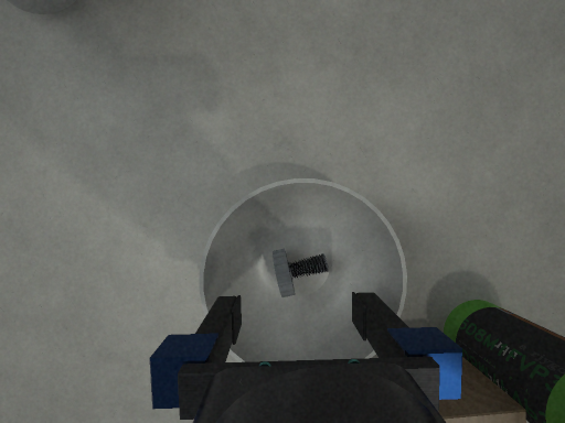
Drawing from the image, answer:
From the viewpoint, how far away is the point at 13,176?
0.201m

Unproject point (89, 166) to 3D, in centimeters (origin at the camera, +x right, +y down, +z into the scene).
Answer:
(-17.7, -4.1, 20.2)

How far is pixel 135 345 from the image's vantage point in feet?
0.681

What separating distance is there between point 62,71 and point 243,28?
0.551 ft

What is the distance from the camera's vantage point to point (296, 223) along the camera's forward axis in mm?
200

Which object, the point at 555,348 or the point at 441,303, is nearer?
the point at 555,348

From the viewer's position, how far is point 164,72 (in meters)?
0.199

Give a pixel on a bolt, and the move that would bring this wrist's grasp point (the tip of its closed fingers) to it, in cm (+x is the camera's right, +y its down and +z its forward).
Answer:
[295,269], offset (0.1, -1.9, 2.7)

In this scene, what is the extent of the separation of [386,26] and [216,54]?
0.157 m

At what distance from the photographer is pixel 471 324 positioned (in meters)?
0.187

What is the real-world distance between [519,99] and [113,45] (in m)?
0.375

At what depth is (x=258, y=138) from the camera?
20.2 centimetres

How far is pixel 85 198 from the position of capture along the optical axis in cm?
20.3

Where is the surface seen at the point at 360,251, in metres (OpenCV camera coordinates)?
(0.068, 0.035, 0.191)

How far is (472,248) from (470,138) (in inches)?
4.07

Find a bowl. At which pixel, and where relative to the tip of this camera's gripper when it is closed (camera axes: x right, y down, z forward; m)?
(317, 299), offset (0.023, 0.016, 0.054)

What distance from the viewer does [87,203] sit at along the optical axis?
0.665 ft

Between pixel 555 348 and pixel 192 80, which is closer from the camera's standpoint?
pixel 555 348

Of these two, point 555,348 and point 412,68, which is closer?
point 555,348
